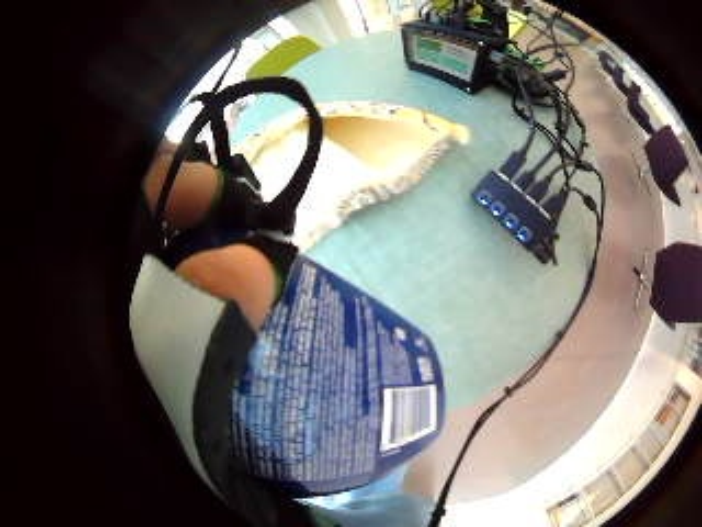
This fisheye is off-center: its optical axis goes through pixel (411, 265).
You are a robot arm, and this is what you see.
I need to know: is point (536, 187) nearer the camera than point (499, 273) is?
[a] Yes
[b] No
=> [a] Yes
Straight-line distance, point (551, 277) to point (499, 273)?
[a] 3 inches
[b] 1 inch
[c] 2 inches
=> [a] 3 inches
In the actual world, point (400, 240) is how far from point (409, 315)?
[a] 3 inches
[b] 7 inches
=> [a] 3 inches
